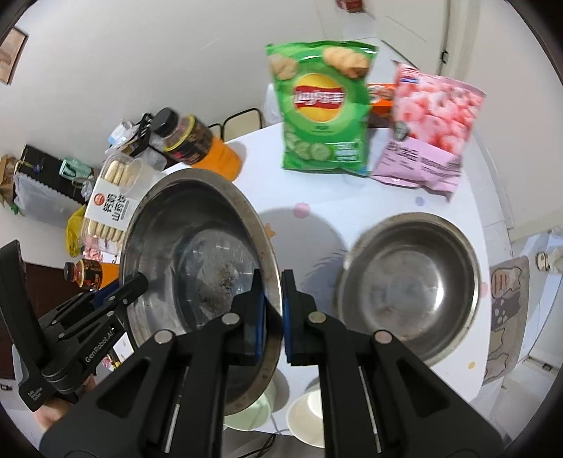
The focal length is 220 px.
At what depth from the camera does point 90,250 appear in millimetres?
487

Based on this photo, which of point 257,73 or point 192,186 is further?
point 257,73

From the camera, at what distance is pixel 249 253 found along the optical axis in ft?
0.553

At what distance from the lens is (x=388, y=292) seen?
24.0cm

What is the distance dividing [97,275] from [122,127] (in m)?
0.825

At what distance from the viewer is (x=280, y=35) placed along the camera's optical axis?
0.597 metres

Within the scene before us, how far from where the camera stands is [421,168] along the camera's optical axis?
8.18 inches

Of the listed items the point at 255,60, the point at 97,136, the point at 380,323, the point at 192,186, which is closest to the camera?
the point at 192,186

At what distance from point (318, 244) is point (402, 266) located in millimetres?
120

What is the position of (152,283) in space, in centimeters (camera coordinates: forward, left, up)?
(18.4, 11.7, -6.1)

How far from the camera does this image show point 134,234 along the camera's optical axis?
171 mm

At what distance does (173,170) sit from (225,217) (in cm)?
34.9

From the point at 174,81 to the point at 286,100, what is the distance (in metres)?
0.813

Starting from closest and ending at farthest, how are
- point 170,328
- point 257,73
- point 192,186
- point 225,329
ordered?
point 225,329, point 192,186, point 170,328, point 257,73

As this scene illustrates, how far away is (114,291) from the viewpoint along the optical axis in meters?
0.152

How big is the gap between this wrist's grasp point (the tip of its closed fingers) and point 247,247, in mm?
47

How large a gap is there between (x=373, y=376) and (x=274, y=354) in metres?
0.048

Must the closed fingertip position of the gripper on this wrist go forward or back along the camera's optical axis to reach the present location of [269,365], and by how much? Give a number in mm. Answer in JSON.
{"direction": "back", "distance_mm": 43}

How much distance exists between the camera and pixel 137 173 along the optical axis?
321 millimetres

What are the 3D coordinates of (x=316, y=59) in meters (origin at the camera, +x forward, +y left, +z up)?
(0.186, -0.049, 0.178)

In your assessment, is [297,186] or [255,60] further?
[255,60]

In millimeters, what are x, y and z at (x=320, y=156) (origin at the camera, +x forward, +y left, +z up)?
(263, -62, 83)

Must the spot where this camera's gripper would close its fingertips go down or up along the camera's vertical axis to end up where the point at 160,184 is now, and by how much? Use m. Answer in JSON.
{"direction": "up", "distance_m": 0.065}

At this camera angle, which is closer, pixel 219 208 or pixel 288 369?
pixel 219 208

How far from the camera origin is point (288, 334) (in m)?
0.072

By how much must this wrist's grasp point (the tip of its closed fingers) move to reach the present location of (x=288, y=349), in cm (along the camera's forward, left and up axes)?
(-6.1, -0.5, -1.0)

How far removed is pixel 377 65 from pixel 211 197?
1632 millimetres
